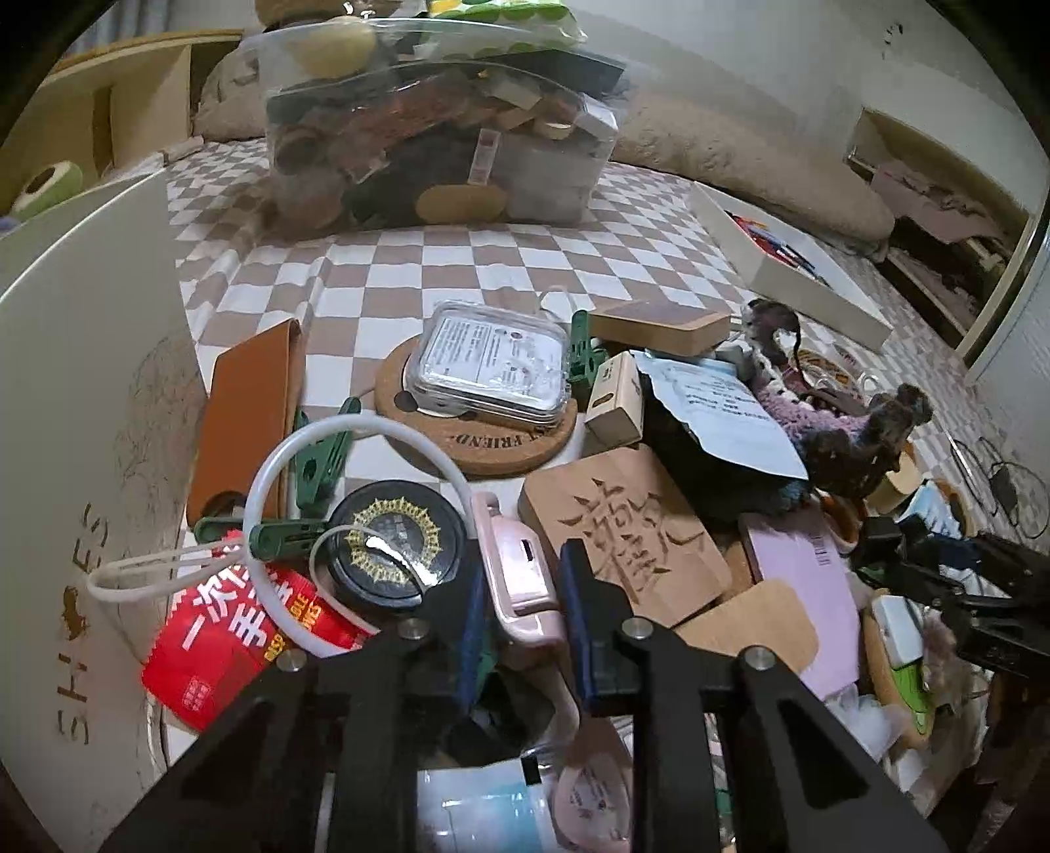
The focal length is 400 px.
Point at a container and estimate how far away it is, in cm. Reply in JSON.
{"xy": [497, 362], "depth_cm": 18.8}
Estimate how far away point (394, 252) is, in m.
0.282
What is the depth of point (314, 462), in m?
0.143
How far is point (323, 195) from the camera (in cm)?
27.1
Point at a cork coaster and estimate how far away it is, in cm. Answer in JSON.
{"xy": [483, 448], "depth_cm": 16.4}
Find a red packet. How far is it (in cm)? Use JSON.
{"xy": [216, 641], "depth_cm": 8.0}
